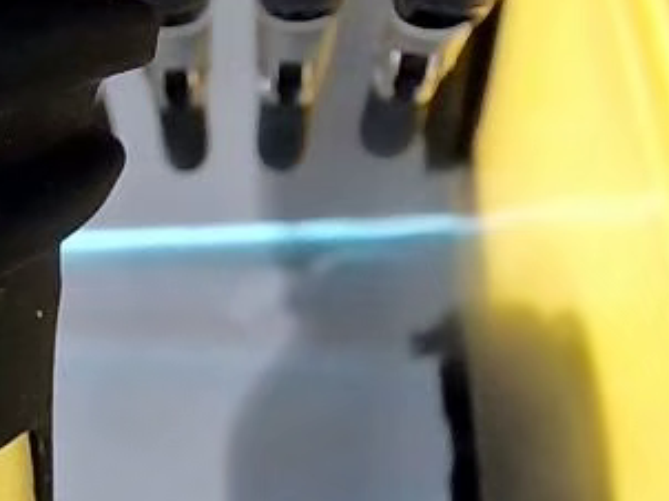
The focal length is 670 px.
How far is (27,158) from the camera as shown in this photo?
0.190ft

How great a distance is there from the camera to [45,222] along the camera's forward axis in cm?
5.9

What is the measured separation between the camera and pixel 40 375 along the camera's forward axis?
0.074 m

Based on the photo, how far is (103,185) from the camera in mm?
67

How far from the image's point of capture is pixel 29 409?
2.91 inches

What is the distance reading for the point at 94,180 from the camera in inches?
2.55

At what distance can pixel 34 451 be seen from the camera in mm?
78

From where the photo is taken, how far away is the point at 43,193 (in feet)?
0.192

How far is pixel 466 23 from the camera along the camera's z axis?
0.139m
